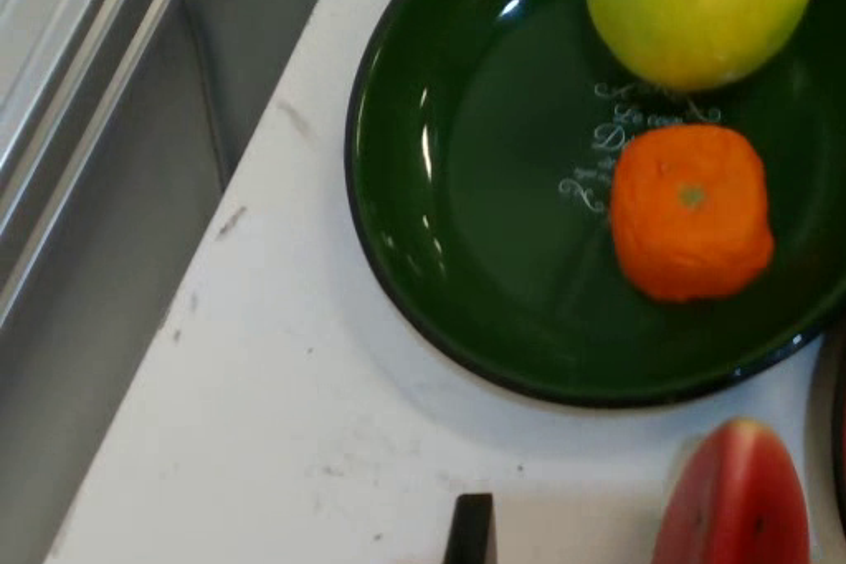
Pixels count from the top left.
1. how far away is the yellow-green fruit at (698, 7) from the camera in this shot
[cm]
34.6 cm
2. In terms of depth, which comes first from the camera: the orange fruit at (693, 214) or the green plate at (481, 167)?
the orange fruit
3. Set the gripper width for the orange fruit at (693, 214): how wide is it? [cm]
5.6 cm
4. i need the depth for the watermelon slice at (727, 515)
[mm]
289 mm
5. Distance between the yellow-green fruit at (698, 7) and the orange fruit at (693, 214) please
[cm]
7.1 cm
